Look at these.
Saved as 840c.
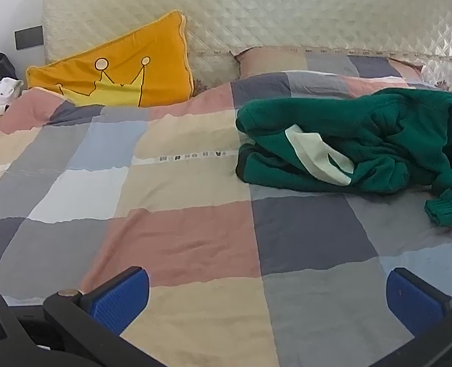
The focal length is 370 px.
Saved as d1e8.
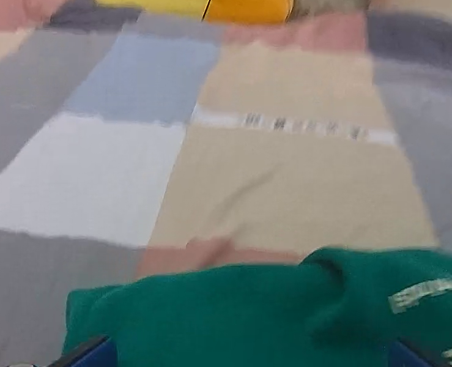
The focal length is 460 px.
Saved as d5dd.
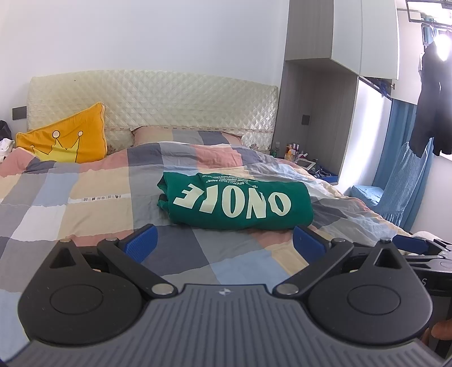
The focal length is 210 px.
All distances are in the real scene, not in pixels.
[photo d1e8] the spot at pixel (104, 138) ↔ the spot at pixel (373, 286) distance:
14 inches
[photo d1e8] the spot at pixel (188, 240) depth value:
14 inches
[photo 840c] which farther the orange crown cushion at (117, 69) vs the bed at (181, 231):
The orange crown cushion
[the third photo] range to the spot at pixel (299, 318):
2 inches
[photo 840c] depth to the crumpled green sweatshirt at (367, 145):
24 inches
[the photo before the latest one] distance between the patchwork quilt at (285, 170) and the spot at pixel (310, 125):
4 inches
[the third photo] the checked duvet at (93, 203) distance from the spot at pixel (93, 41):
45 inches
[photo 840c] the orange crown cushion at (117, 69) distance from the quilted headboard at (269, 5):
23 inches
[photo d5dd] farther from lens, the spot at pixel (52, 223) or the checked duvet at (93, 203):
The checked duvet at (93, 203)
